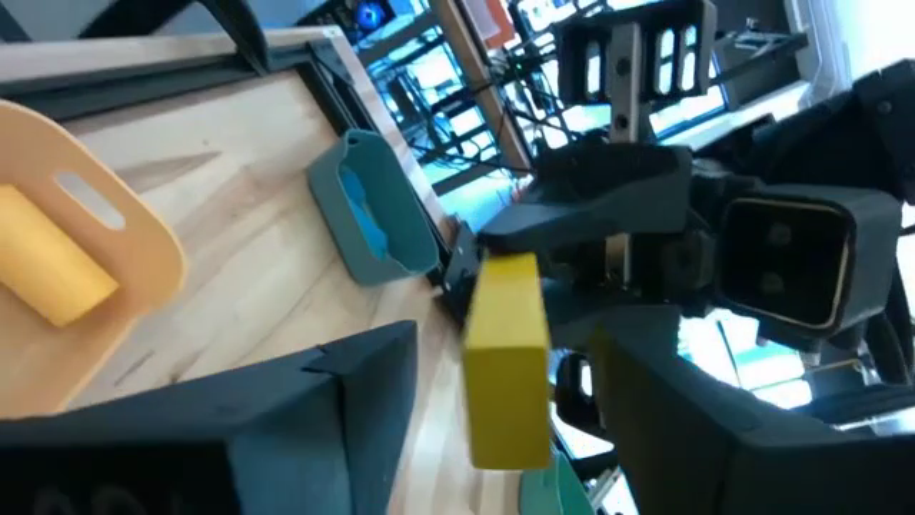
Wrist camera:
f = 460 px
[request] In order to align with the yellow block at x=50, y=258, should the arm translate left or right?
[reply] Going by the photo, left.
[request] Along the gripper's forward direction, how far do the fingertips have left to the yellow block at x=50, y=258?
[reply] 89 millimeters in the pointing direction.
